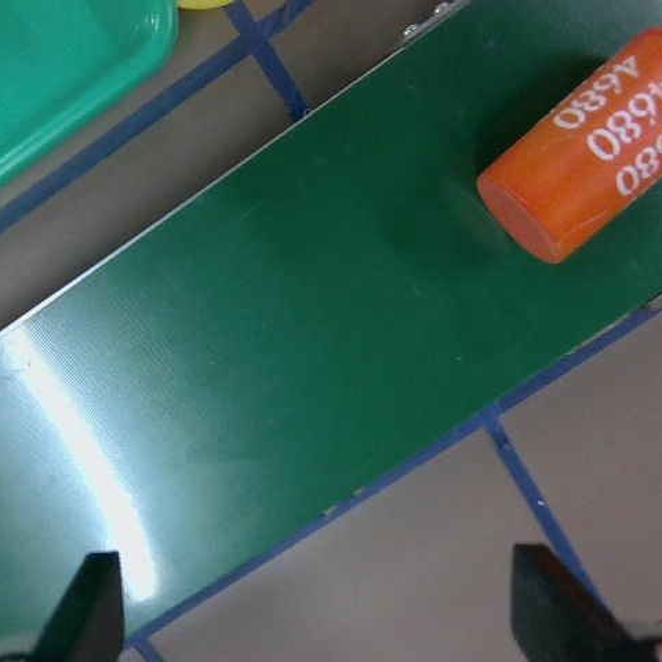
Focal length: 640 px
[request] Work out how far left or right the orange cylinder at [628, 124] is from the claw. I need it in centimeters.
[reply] 12.0 cm right
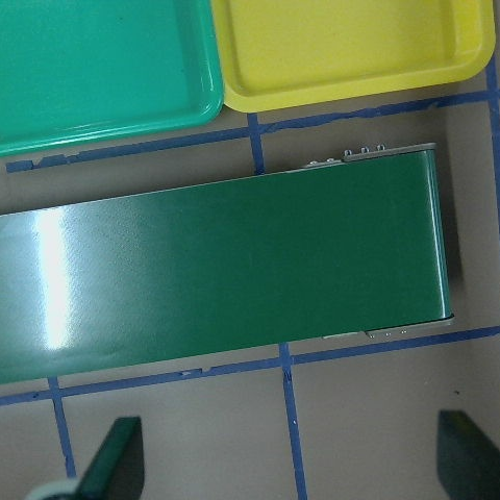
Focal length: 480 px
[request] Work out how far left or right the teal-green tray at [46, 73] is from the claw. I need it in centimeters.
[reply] 21.1 cm left
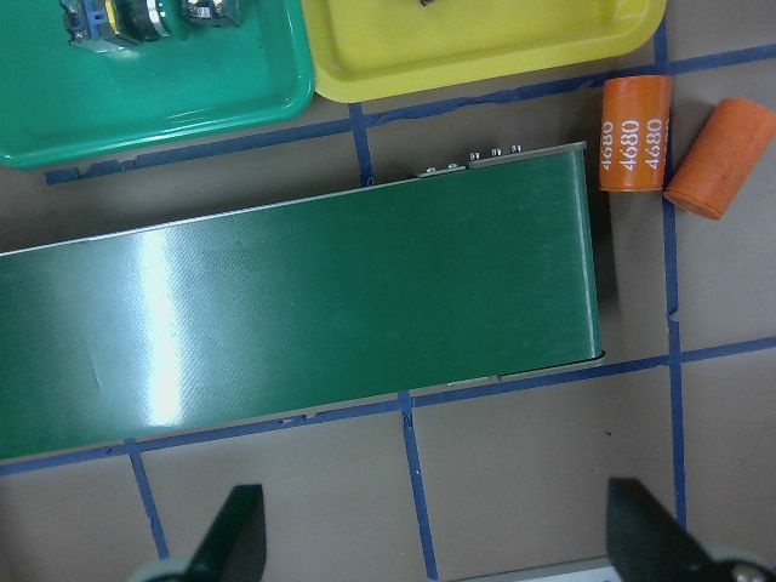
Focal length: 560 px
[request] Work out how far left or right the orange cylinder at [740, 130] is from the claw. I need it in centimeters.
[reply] 24.6 cm right
